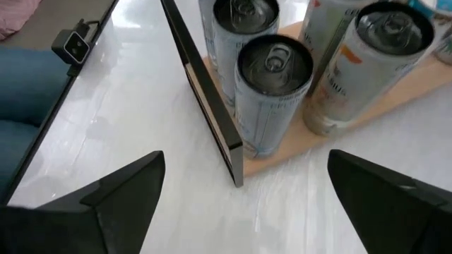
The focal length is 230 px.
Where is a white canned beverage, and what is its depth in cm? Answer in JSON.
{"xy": [390, 34], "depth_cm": 16.9}
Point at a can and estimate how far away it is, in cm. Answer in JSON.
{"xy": [275, 63], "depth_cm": 16.4}
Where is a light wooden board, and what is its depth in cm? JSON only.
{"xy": [431, 75], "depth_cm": 32.5}
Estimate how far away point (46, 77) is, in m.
0.506
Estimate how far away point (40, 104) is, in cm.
50.2
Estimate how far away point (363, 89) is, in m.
0.203
